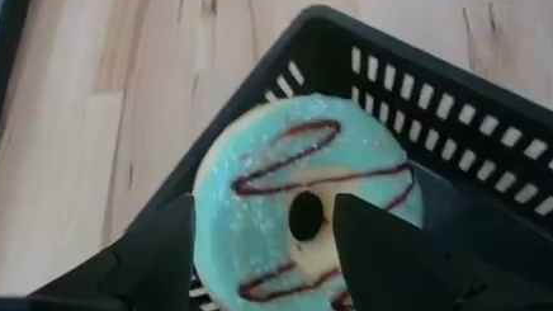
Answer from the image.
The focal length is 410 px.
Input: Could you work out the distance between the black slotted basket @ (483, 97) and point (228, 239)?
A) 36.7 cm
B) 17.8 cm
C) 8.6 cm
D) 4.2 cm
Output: C
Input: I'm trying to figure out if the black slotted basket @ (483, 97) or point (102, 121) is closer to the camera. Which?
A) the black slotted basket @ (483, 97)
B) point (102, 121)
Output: A
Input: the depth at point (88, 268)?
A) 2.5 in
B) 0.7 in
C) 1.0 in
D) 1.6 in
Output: A
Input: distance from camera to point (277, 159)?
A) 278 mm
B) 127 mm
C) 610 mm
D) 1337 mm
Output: B
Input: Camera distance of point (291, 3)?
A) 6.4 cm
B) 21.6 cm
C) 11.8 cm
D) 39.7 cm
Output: B
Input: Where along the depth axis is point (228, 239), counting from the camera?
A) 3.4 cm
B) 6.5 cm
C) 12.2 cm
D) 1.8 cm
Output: C
